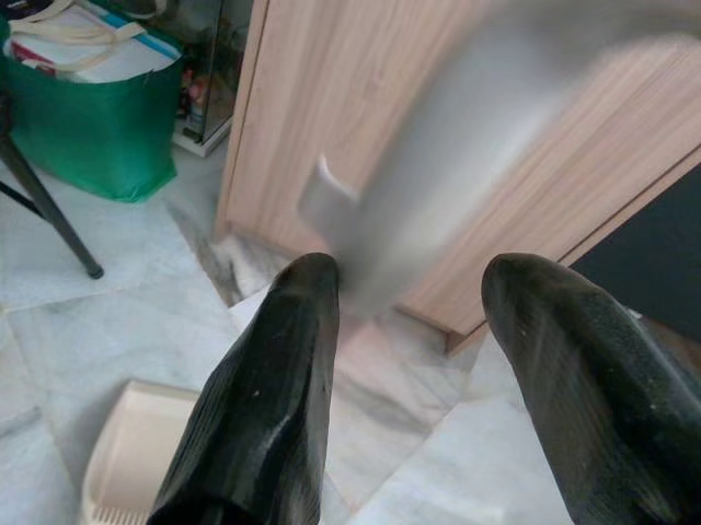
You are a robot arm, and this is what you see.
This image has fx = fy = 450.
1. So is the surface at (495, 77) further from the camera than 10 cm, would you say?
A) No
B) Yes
A
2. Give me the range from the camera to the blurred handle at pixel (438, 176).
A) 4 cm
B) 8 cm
B
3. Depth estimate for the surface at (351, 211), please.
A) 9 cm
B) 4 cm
A
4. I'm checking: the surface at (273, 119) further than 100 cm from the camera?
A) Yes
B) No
B
